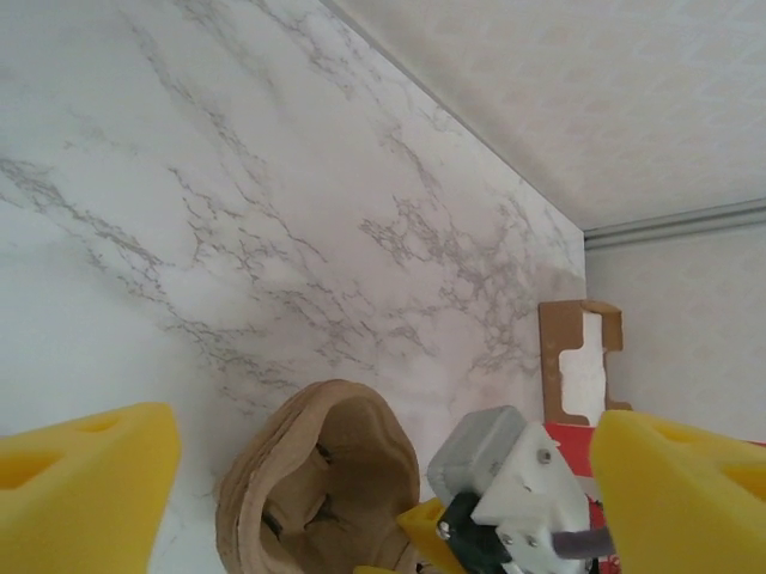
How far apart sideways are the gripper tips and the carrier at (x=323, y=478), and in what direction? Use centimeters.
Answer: Left 3.7 centimeters.
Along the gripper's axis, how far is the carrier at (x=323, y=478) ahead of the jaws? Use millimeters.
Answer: Approx. 113 millimeters.
